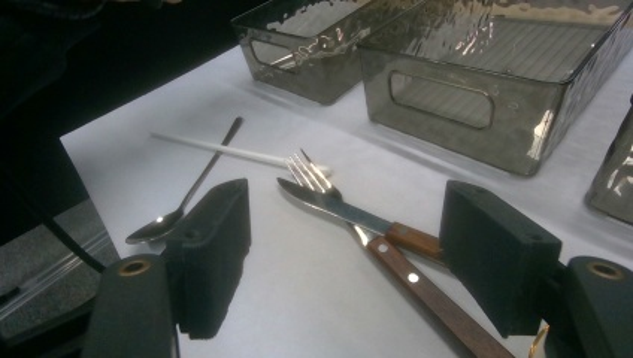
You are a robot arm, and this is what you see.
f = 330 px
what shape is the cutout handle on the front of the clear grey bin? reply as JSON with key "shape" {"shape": "rounded rectangle"}
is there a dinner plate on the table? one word No
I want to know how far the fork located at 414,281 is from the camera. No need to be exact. The depth of the fork located at 414,281 is 7 inches.
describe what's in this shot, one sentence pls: A gripper's two dark fingers are over a white tabletop with wooden-handled cutlery, a metal spoon and a thin white stick, with translucent grey plastic bins behind them.
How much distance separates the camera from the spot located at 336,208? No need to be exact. Looking through the camera, the spot located at 336,208 is about 9 inches away.
